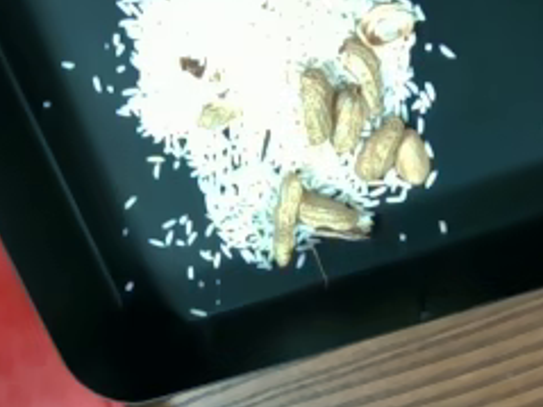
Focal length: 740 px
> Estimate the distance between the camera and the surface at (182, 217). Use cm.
~28.2 cm.
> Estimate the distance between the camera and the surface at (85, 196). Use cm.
~28.7 cm.
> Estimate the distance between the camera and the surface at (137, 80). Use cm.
~27.0 cm.
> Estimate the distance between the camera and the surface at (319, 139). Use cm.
~25.3 cm.
